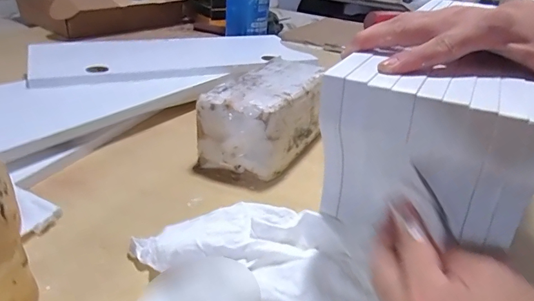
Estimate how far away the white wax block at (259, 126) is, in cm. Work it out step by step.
Opposite edges: (196, 121), (318, 121)
Real size: about 16.5 cm
Size in the image = 318 - 196 = 122 px
Focal length: about 410 px
Distance = focal length * real size / size in the image = 410 * 16.5 / 122 = 55.5 cm
